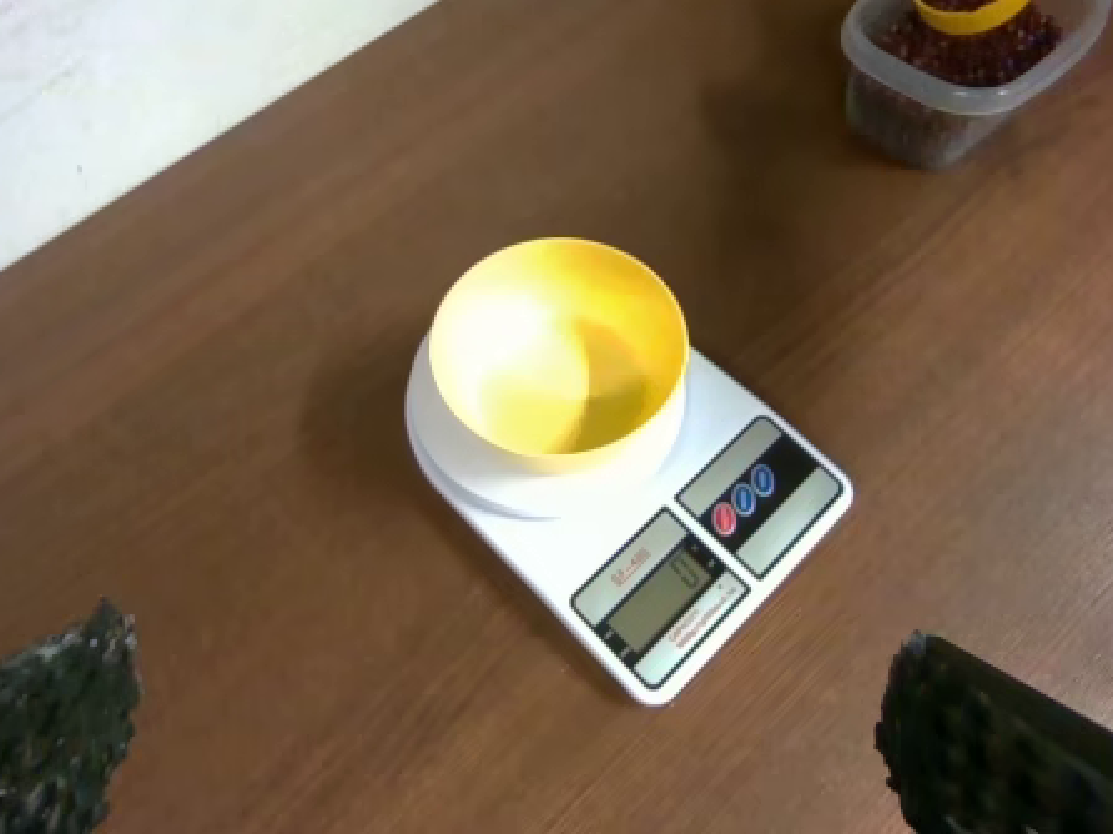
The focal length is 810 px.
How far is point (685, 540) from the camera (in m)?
0.390
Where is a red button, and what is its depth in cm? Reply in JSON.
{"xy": [724, 518], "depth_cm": 39.5}
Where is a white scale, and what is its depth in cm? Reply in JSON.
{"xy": [652, 545], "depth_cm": 38.8}
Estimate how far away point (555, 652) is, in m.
0.387
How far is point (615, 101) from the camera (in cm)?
57.7
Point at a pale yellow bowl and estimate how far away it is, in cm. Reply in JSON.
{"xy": [557, 343], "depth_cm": 42.5}
